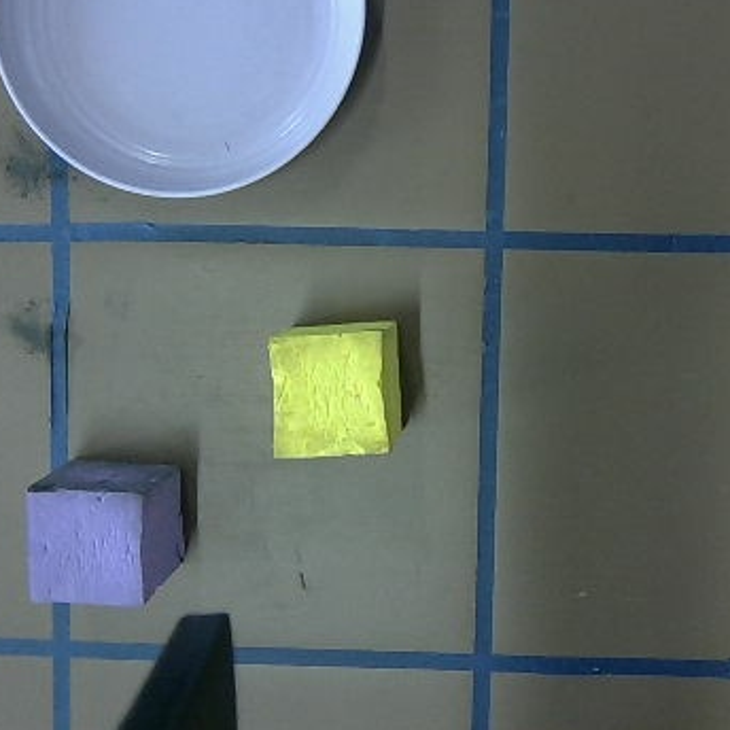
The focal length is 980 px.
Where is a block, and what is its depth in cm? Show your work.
Pixel: (107, 523)
Edge pixels: (28, 533), (181, 533)
Span in the image = 181 − 28 = 153 px
Physical span ≈ 7.7 cm
Depth = focal length × physical span / span in the image = 980 × 7.7 / 153 = 49.3 cm
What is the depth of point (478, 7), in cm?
53.2
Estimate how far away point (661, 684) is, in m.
0.55
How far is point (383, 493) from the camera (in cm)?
55.0
